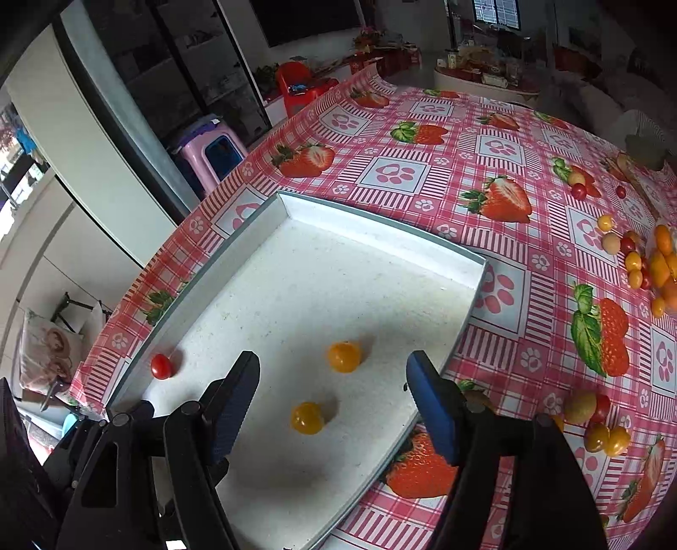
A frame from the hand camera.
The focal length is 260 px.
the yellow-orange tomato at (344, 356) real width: 0.02 metres
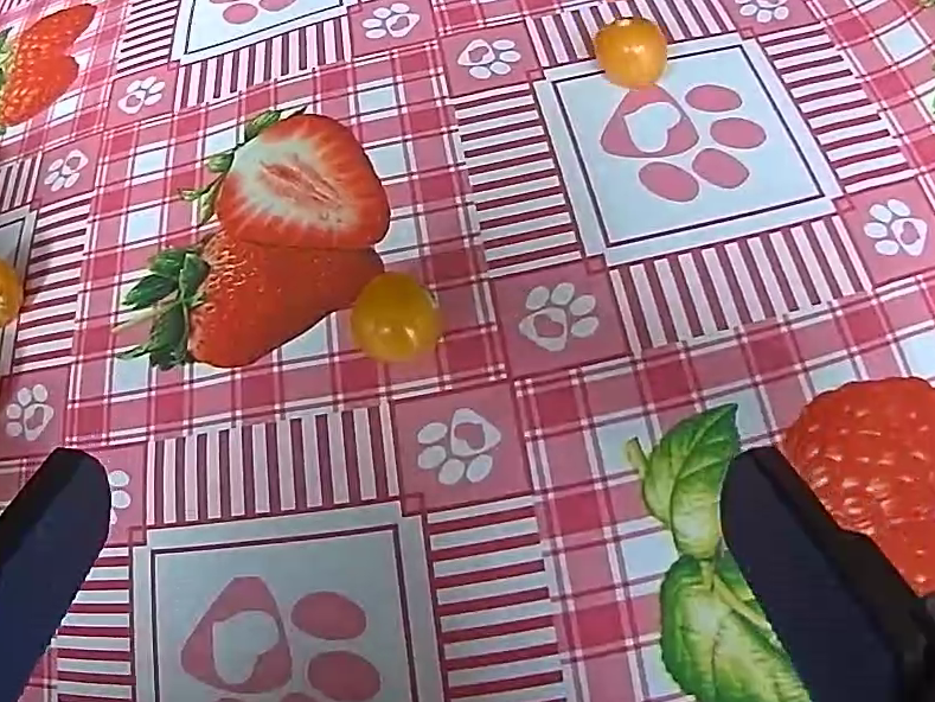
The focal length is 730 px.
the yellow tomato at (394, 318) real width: 0.02 metres
